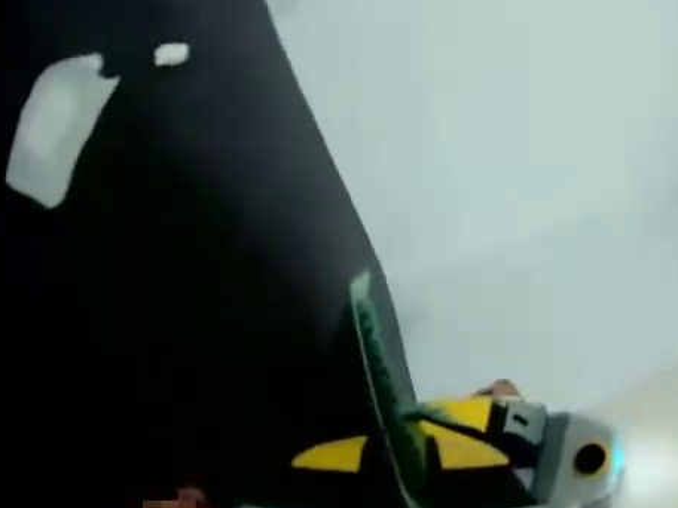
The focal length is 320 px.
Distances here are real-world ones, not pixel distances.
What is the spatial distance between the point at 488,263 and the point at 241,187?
0.737 meters

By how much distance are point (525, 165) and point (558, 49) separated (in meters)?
0.291

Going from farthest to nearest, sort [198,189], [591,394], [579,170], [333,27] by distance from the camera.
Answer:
[579,170] > [591,394] > [333,27] > [198,189]

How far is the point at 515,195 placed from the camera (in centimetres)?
66.5

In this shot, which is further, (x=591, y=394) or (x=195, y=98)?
(x=591, y=394)

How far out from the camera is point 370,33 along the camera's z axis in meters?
0.409

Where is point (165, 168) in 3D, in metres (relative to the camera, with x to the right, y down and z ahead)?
(-0.079, -0.039, 0.121)

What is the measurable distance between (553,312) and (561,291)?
6.4cm

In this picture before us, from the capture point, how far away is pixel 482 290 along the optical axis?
729mm

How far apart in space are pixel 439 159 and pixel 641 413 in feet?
2.417

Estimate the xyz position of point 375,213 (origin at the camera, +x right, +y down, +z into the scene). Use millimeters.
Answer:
(80, -92, 699)

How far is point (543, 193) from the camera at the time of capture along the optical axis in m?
0.657

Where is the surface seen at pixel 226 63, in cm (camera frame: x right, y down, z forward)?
(-9.6, -15.2, 20.4)

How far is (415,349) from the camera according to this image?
28.04 inches

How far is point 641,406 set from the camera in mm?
375

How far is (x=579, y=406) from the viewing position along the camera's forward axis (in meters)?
0.462

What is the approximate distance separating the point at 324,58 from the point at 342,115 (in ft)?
0.372

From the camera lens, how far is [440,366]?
0.663m

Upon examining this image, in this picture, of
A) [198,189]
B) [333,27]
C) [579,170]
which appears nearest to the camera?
[198,189]

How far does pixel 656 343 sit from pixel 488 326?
1.517ft

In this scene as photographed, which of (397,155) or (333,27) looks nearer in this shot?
(333,27)

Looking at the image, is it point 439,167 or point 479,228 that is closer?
point 439,167

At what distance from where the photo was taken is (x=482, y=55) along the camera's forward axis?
426mm
